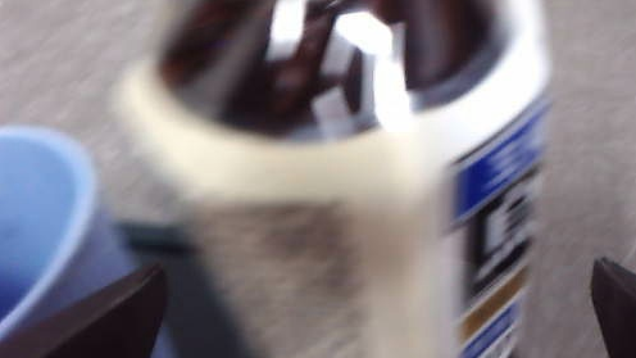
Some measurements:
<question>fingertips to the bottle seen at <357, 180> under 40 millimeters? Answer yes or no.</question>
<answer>No.</answer>
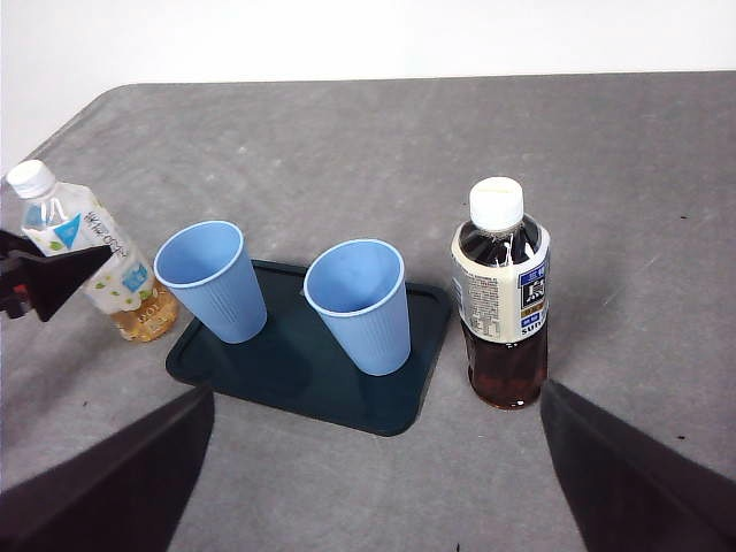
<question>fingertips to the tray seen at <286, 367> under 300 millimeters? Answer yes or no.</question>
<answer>No.</answer>
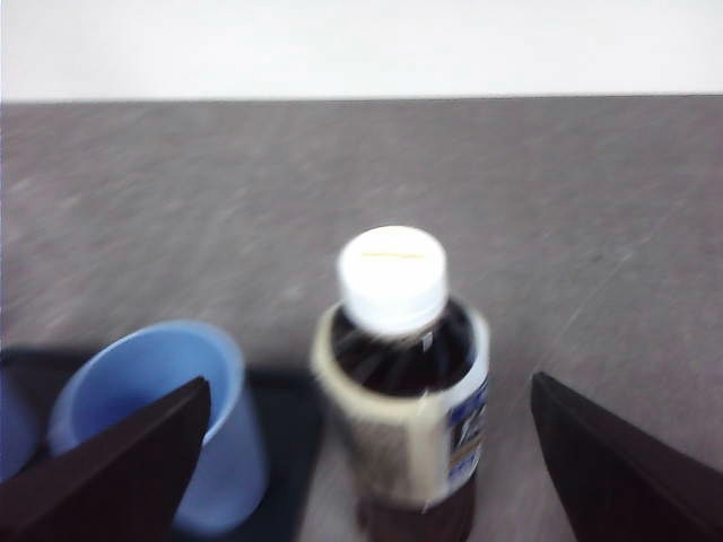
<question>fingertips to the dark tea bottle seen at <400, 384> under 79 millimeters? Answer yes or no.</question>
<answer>Yes.</answer>
